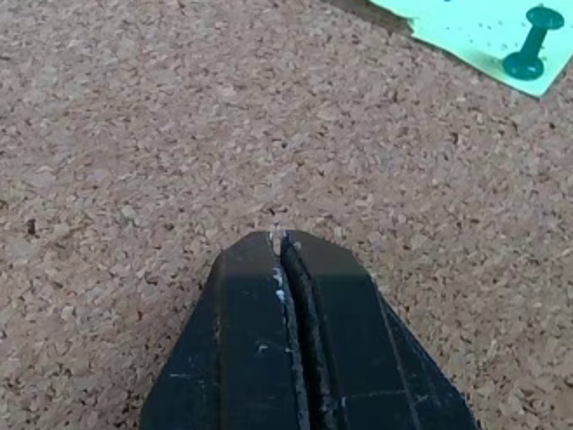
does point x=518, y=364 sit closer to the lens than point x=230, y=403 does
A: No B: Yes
A
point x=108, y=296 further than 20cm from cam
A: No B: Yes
A
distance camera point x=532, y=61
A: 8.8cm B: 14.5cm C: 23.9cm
B
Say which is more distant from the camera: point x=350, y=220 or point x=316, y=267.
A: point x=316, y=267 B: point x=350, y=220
B
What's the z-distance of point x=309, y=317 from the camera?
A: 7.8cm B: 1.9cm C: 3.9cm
A
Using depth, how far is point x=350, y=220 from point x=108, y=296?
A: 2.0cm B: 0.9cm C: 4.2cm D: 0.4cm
C
